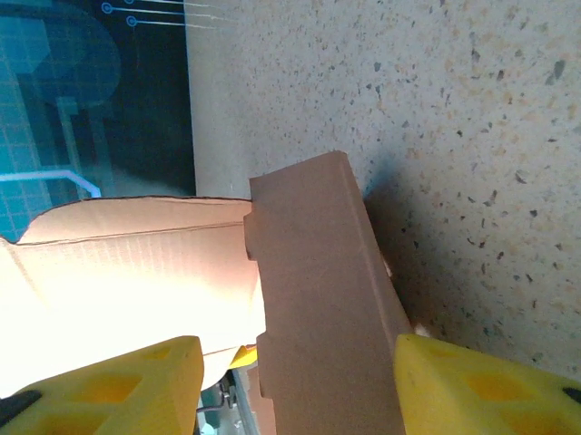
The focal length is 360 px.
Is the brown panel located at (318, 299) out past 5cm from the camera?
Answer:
Yes.
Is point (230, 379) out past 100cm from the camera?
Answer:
No.
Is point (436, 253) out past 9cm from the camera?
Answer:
Yes.
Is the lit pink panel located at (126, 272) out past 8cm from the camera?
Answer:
Yes.
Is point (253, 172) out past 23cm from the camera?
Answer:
Yes.
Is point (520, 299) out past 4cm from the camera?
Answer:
Yes.
